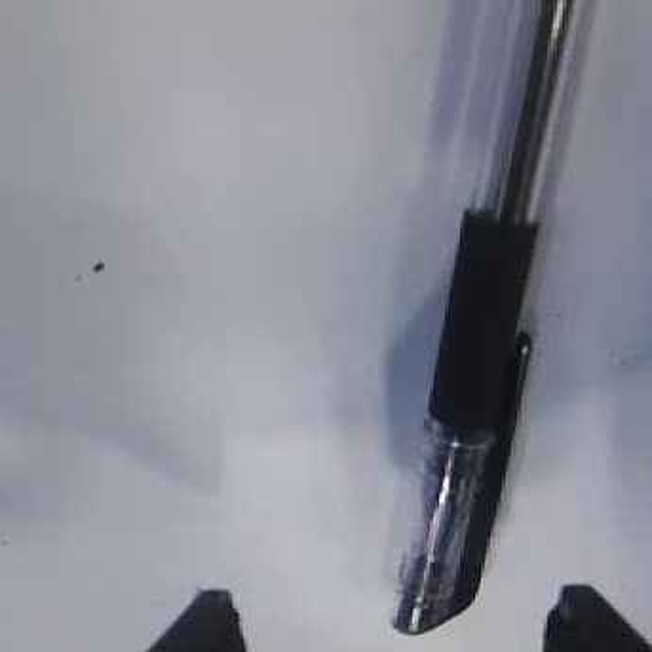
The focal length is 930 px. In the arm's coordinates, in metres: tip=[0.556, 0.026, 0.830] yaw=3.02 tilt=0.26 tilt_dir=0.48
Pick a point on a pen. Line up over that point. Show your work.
Pen: pixel (474, 381)
Spot straight below the gripper: (420, 497)
Offset right in the picture ≈ 0.007 m
Offset up in the picture ≈ 0.021 m
Picture right, in the arm's axes = (cos(yaw), sin(yaw)) = (cos(3.02), sin(3.02)) = (-0.993, 0.121)
Picture up, in the arm's axes = (-sin(yaw), cos(yaw)) = (-0.121, -0.993)
Move = offset right × picture right + offset up × picture up = 0.007 × (-0.993, 0.121) + 0.021 × (-0.121, -0.993) = (-0.009, -0.020) m
New position = tip + move = (0.556, 0.026) + (-0.009, -0.020) = (0.547, 0.006) m
Length of the move = √((-0.009)² + (-0.020)²) = 0.022 m
Already lined up (within 0.02 m)? 0.022 ≥ 0.02, so no
